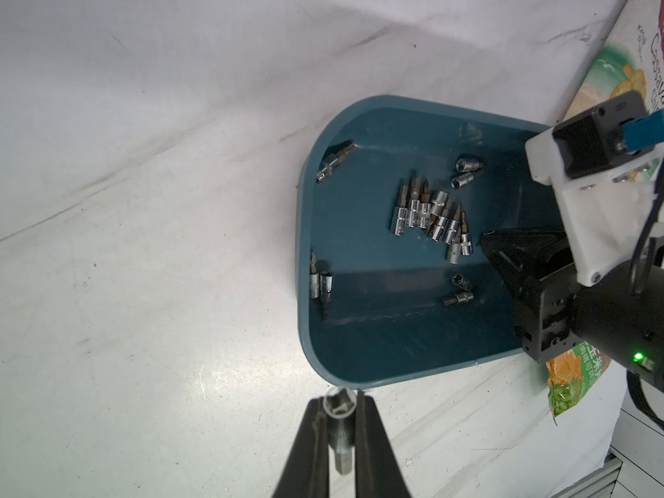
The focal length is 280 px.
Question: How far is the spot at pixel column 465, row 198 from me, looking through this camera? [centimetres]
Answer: 25 centimetres

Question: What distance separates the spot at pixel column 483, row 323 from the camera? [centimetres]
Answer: 26 centimetres

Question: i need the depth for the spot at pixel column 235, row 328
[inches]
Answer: 8 inches

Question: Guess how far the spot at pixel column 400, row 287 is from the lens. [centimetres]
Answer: 25 centimetres

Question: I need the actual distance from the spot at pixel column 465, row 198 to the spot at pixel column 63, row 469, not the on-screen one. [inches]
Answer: 14 inches

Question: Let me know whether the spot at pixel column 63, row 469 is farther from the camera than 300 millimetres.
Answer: no

